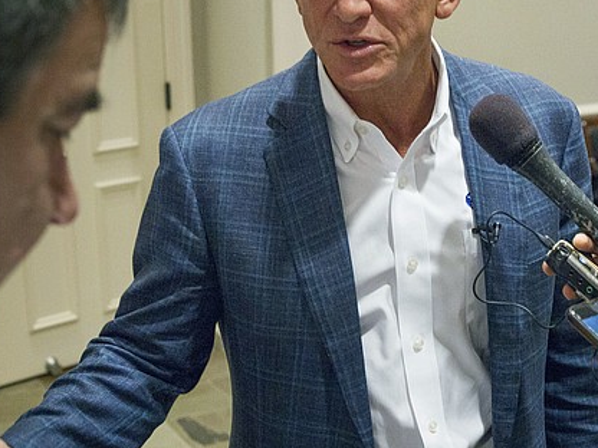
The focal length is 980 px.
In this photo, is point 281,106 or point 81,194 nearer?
point 281,106

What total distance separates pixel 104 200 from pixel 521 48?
2.39 metres

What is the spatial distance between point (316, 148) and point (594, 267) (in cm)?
44

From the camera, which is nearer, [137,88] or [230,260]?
[230,260]

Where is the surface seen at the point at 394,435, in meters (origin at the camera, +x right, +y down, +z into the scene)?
(0.13, 0.29, 1.33)

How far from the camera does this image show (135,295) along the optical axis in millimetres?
1351

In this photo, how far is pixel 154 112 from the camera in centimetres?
445

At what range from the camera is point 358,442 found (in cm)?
130

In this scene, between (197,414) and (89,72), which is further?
(197,414)

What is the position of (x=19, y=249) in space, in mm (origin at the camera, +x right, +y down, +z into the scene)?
(-182, 16, 654)

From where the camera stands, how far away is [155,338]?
1.34 metres

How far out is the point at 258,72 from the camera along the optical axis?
413 cm

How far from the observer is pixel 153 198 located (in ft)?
4.57

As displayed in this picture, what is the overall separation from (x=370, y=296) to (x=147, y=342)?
0.31 meters

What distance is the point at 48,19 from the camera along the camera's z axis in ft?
1.89

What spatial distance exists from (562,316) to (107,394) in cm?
68

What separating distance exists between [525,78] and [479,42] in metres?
3.69

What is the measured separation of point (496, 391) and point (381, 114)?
0.43 m

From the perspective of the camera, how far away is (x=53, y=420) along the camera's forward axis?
1.21 m

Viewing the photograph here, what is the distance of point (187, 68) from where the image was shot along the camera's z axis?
175 inches

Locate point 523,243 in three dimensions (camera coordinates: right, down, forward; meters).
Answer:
(0.32, 0.03, 1.39)

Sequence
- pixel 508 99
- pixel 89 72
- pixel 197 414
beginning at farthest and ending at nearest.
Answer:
pixel 197 414 → pixel 508 99 → pixel 89 72

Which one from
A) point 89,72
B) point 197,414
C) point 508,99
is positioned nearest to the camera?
point 89,72
